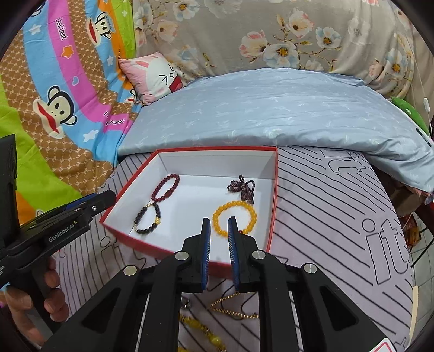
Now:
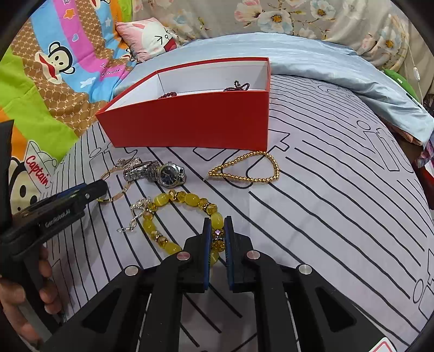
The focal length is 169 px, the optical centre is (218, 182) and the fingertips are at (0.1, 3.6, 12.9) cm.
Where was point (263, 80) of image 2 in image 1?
[270, 175]
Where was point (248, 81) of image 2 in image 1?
[253, 177]
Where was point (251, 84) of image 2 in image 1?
[256, 180]
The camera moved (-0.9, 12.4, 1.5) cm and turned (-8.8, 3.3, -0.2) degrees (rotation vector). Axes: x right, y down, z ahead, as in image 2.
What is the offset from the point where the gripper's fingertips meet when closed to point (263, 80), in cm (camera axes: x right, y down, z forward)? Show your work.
Match in image 1: (270, 175)
Lens distortion: too large to triangulate
Estimated depth ~ 25.3 cm
Right of the camera ~ 8.2 cm
Down from the camera ~ -18.1 cm
From the fingertips = (right, down, depth) - fingertips = (8.2, -18.1, 25.3) - (0.1, 3.6, 12.9) = (8.1, -21.7, 12.4) cm
Would the fingertips close on that exact spot? no
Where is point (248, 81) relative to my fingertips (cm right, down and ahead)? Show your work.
Match in image 1: (253, 177)
Lens distortion: too large to triangulate
Estimated depth ~ 26.2 cm
Right of the camera ~ 5.5 cm
Down from the camera ~ -18.2 cm
From the fingertips = (right, down, depth) - fingertips = (5.5, -18.2, 26.2) - (0.1, 3.6, 12.9) = (5.4, -21.8, 13.3) cm
Would the fingertips close on that exact spot? no
